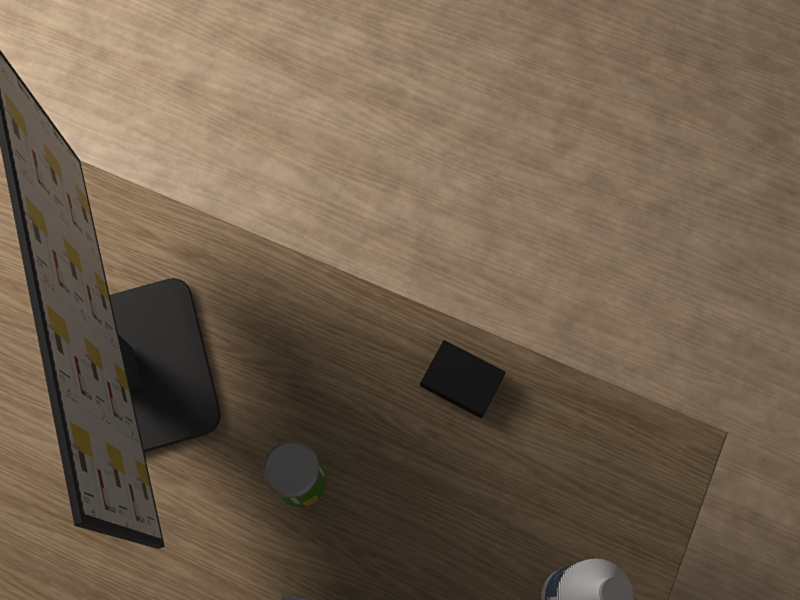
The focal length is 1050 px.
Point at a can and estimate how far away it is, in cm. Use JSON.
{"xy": [294, 473], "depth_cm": 122.2}
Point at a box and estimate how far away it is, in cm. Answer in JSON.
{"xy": [462, 379], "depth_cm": 135.1}
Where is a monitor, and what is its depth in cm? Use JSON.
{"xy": [92, 337], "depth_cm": 112.2}
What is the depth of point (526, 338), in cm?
204.6
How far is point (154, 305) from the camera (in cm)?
140.1
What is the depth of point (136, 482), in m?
1.14
